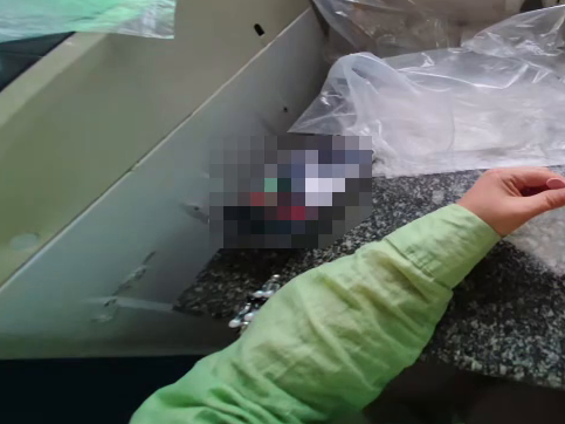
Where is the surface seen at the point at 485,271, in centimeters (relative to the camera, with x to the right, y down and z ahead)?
(16.8, 7.8, 31.1)

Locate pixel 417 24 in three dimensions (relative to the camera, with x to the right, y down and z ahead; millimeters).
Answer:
(158, -341, 453)

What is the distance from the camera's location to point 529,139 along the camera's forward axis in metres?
0.357

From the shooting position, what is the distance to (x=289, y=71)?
53.0 centimetres

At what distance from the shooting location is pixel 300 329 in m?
0.290

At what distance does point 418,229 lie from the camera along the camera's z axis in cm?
28.5

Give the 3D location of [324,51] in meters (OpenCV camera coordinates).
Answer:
(0.044, -0.312, 0.550)

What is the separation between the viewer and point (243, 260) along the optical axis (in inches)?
16.50

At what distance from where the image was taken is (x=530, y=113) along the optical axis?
362mm

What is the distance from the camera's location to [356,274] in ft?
0.930

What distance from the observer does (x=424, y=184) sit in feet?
1.279

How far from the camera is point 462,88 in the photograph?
405mm
